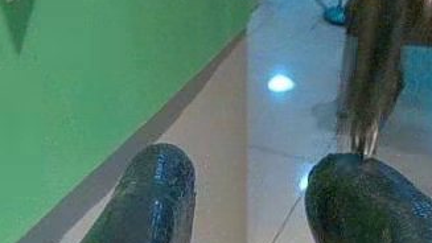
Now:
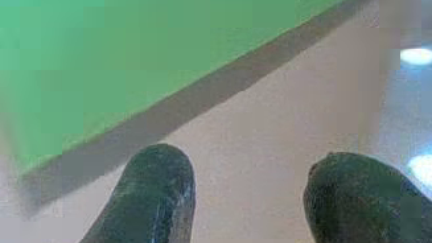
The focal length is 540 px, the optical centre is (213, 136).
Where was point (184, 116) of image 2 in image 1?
[53, 236]
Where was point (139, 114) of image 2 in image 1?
out of view
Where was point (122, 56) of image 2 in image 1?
out of view
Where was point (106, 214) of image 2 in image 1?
on the gripper
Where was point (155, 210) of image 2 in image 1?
on the gripper
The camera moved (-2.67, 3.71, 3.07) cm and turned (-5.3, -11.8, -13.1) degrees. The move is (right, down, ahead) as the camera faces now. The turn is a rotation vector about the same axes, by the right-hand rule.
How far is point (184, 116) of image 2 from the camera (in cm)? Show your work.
Same point in image 1: (53, 236)
Lens distortion: small
Corrected for the turn = (53, 236) rotated by (5.3, 11.8, 13.1) degrees = (157, 158)
Shift in y = 158 - 116 = 42 px
Pixels from centre = 158 - 136 = 22 px
Depth = (focal length * move down - pixels from centre * move ahead) / shift = (540 * 3.71 - 22 * 3.07) / 42 = (2003.4 - 67.54) / 42 = 1935.86 / 42 = 46.1 cm
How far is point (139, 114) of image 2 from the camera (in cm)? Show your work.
Same point in image 1: out of view, so can't triangulate
Depth by eye ~ 41.8 cm
